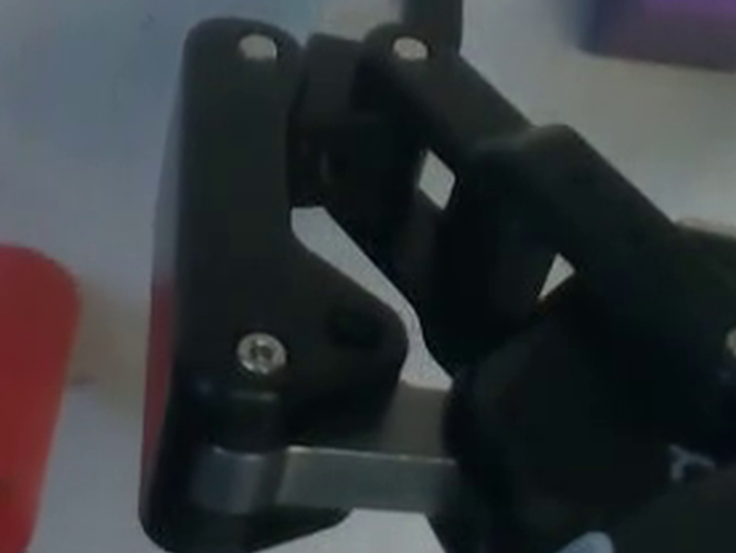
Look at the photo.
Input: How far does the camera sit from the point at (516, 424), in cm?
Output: around 13.9 cm
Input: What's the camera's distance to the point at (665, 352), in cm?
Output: around 13.8 cm
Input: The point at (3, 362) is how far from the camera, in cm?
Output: around 29.3 cm
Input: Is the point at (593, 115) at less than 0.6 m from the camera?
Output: yes
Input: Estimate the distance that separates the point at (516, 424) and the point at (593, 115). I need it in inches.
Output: around 6.6 in
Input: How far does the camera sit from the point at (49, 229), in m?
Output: around 0.317 m
